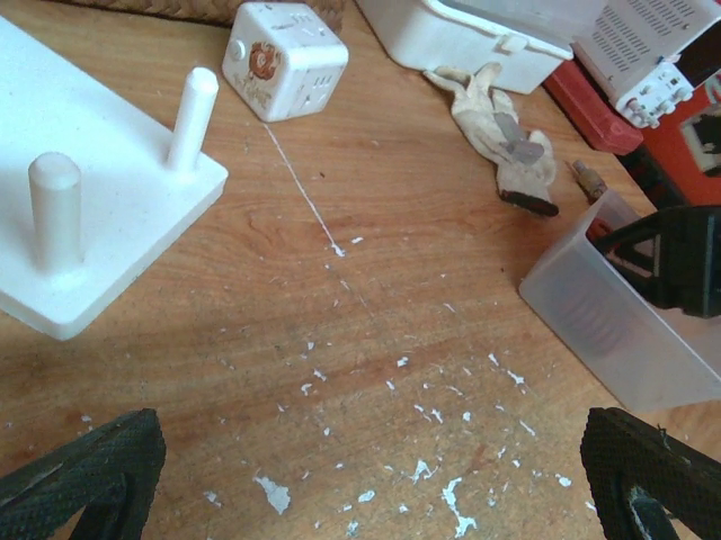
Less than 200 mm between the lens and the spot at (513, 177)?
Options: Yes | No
No
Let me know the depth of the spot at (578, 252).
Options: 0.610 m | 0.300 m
0.300 m
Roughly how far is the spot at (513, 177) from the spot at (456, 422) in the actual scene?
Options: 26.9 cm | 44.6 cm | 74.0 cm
26.9 cm
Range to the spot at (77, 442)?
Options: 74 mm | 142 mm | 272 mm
74 mm
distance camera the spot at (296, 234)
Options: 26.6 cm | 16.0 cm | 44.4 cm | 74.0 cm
26.6 cm
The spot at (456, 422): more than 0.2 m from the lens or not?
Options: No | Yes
Yes
